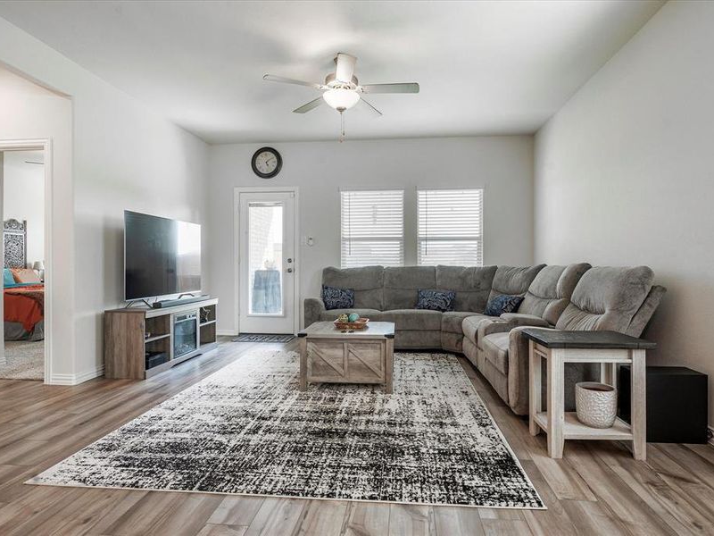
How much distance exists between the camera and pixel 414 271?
232 inches

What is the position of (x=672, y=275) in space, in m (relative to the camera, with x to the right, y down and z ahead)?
(2.01, 0.05, 2.93)

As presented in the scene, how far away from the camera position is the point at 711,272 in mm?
2562

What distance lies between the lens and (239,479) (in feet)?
6.89

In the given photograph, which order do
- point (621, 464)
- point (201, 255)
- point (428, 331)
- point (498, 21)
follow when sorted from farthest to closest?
1. point (201, 255)
2. point (428, 331)
3. point (498, 21)
4. point (621, 464)

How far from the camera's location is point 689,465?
7.50 ft

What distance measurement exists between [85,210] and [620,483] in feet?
14.1

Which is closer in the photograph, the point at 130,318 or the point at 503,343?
the point at 503,343

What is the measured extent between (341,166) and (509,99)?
8.00ft

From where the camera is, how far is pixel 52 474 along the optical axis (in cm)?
214

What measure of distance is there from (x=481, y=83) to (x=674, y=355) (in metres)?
2.83

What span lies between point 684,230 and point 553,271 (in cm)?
147

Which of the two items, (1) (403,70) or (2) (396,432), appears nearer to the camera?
(2) (396,432)

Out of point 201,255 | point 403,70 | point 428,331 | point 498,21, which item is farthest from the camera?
point 201,255

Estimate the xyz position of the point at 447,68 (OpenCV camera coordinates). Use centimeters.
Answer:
(79, -174, 397)

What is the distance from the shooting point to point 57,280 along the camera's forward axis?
12.5 ft

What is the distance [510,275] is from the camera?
5.25 metres

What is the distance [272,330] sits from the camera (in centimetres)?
653

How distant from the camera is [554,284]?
4058 mm

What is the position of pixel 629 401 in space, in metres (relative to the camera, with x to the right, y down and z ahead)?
(1.53, 0.75, 2.58)

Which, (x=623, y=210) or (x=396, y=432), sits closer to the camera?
(x=396, y=432)

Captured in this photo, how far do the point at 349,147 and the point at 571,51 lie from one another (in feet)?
10.7

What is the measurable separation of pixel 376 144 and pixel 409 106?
1422mm
